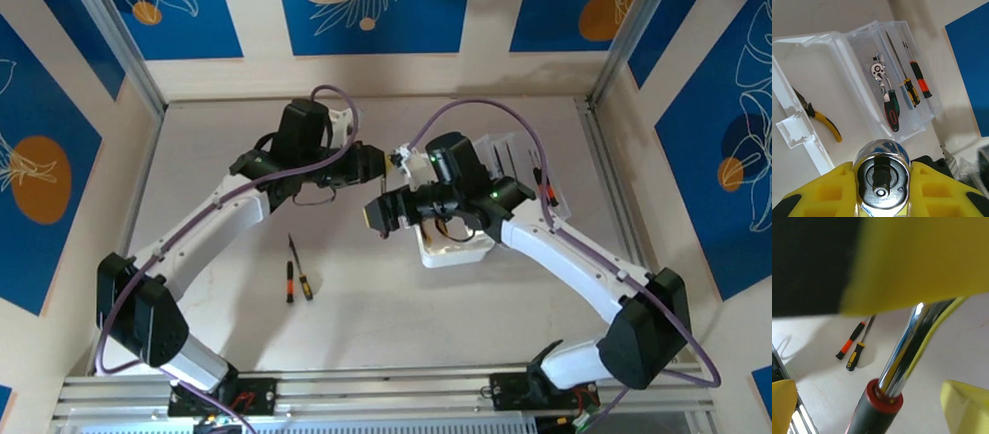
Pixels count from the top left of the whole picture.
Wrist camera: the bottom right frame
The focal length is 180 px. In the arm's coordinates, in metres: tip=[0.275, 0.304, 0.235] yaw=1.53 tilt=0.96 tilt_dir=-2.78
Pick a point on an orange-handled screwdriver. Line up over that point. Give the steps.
Orange-handled screwdriver: pixel (851, 342)
Spot straight below the gripper: (937, 395)
Error right in the image ≈ -0.160 m
Error up in the image ≈ 0.108 m
Image right, in the arm's axes = (cos(yaw), sin(yaw)) = (cos(1.53), sin(1.53)) = (0.041, 0.999)
Image up, in the arm's axes = (-sin(yaw), cos(yaw)) = (-0.999, 0.041)
Move = error right × image right + error up × image up = -0.160 × (0.041, 0.999) + 0.108 × (-0.999, 0.041) = (-0.114, -0.155) m
Target = tip + move = (0.275, 0.304) + (-0.114, -0.155) = (0.161, 0.149) m
Length of the move = √((-0.114)² + (-0.155)²) = 0.192 m
Already lined up (within 0.02 m)? 0.192 ≥ 0.02, so no
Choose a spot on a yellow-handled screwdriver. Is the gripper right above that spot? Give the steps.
Yellow-handled screwdriver: pixel (857, 355)
Spot straight below the gripper: (937, 395)
Error right in the image ≈ -0.142 m
Error up in the image ≈ 0.076 m
Image right, in the arm's axes = (cos(yaw), sin(yaw)) = (cos(1.53), sin(1.53)) = (0.041, 0.999)
Image up, in the arm's axes = (-sin(yaw), cos(yaw)) = (-0.999, 0.041)
Move = error right × image right + error up × image up = -0.142 × (0.041, 0.999) + 0.076 × (-0.999, 0.041) = (-0.082, -0.139) m
Target = tip + move = (0.275, 0.304) + (-0.082, -0.139) = (0.193, 0.165) m
Length of the move = √((-0.082)² + (-0.139)²) = 0.161 m
Lined up (within 0.02 m)? 0.161 ≥ 0.02, so no
